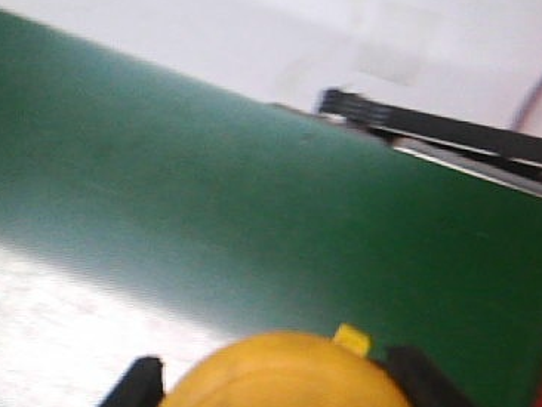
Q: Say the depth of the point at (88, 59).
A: 27.9 centimetres
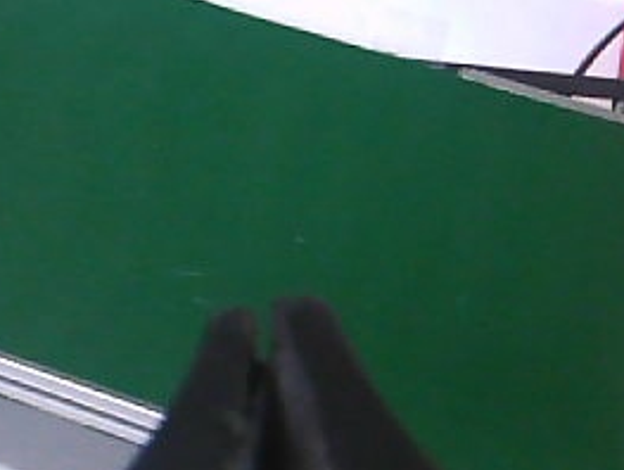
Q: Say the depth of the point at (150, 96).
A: 37.3 centimetres
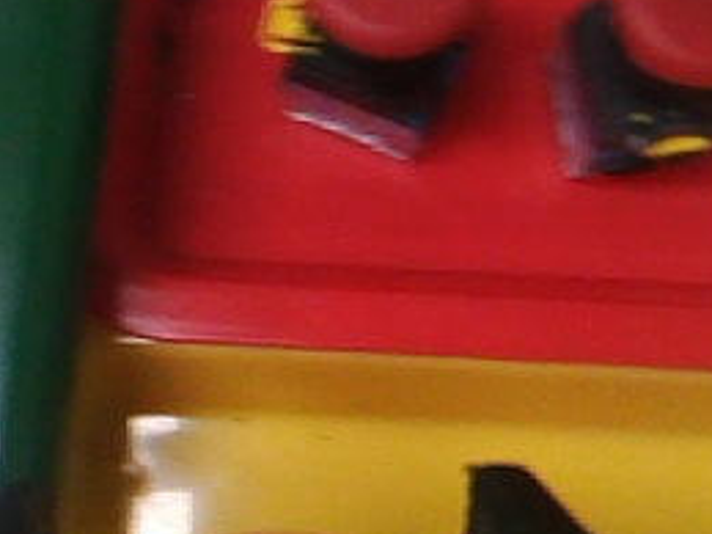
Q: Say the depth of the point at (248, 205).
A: 31.7 centimetres
